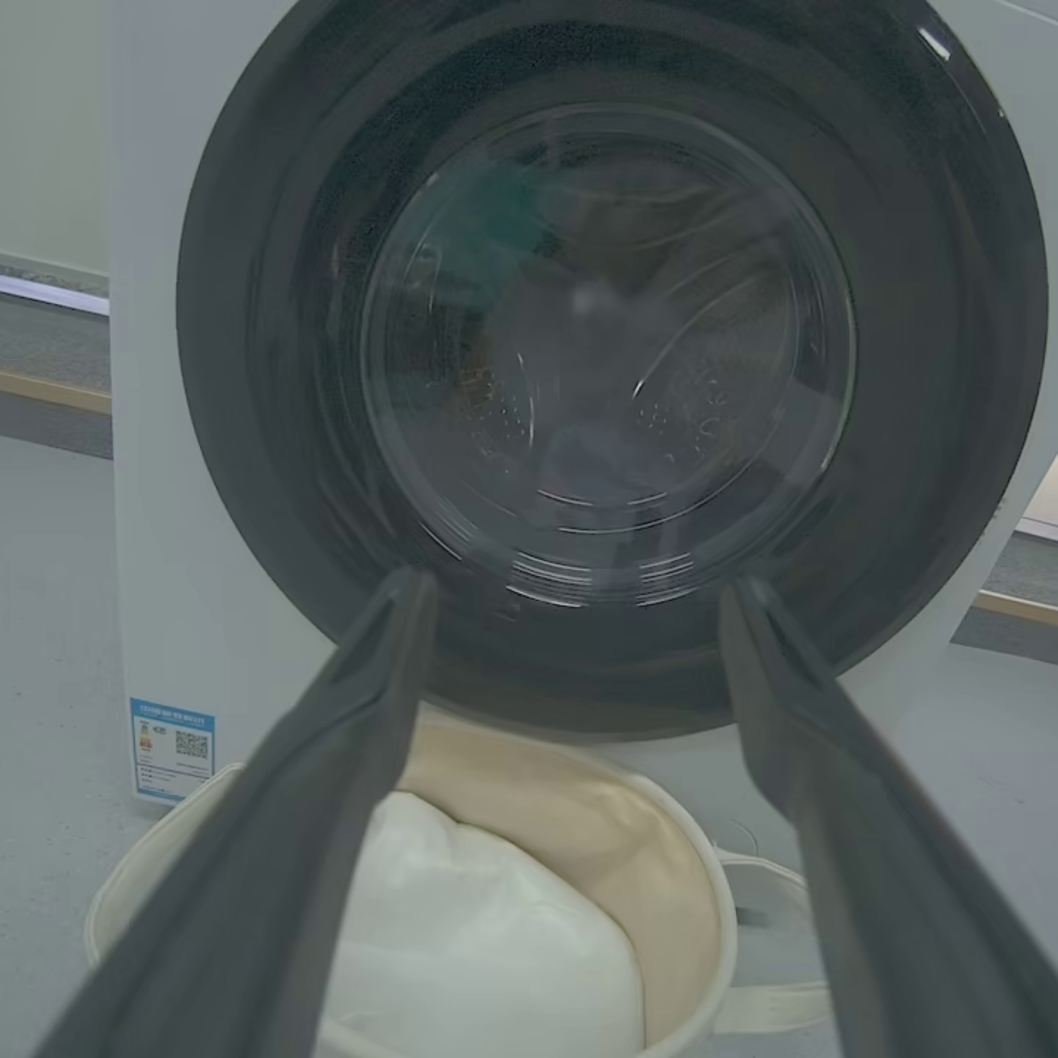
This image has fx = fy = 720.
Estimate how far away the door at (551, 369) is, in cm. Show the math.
True span ~ 45.7 cm
Edges: (181, 369), (1041, 369)
Span in pixels = 1041 - 181 = 860 px
Distance = focal length * true span / span in pixels = 720 * 45.7 / 860 = 38.3 cm
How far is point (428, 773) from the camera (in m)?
0.524
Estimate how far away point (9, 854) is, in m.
0.547
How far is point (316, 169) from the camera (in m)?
0.348
